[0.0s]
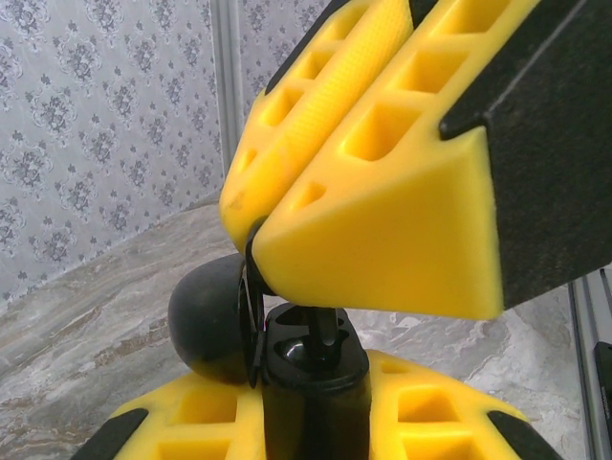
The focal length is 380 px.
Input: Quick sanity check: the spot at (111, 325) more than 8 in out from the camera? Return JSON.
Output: {"result": true}
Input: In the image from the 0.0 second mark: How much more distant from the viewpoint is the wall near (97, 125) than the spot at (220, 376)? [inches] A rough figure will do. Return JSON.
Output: {"result_in": 21}
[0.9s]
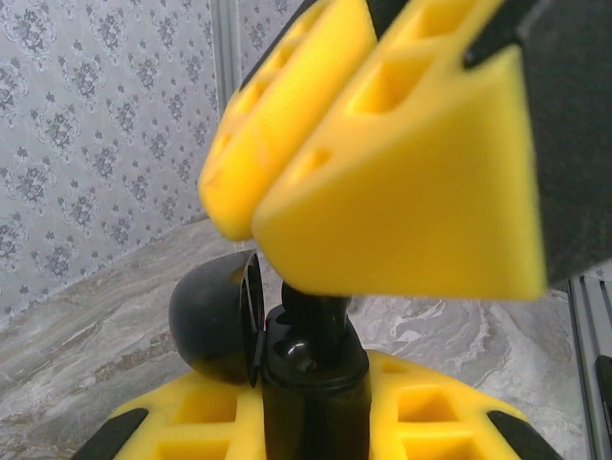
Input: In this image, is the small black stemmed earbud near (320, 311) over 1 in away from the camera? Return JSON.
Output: {"result": true}
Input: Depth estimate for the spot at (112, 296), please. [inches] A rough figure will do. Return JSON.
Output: {"result_in": 22}
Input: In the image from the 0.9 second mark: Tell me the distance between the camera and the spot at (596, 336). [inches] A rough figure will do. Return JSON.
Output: {"result_in": 21}
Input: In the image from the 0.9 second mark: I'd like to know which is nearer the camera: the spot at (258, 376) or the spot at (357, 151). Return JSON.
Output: {"result": "spot at (357, 151)"}
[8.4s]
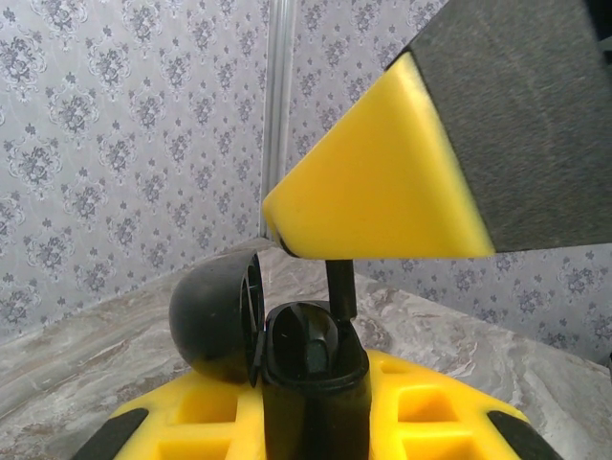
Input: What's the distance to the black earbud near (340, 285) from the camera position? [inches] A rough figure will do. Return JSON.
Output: {"result_in": 3}
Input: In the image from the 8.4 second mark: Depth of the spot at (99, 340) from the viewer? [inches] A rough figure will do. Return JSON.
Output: {"result_in": 21}
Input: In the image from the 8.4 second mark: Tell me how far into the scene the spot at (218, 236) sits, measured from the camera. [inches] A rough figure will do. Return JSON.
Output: {"result_in": 33}
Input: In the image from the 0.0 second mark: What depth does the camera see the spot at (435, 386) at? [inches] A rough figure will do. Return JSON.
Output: {"result_in": 3}
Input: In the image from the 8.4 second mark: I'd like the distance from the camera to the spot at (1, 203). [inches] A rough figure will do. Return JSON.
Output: {"result_in": 19}
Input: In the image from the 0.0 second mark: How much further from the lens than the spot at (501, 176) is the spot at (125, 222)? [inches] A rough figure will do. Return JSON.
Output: {"result_in": 26}
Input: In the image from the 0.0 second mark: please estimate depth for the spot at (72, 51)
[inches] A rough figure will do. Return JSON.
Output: {"result_in": 21}
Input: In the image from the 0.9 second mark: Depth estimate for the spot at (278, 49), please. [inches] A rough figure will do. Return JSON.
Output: {"result_in": 4}
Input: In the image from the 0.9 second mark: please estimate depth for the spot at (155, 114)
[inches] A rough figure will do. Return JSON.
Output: {"result_in": 27}
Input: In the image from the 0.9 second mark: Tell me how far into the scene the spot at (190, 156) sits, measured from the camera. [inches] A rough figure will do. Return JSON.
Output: {"result_in": 31}
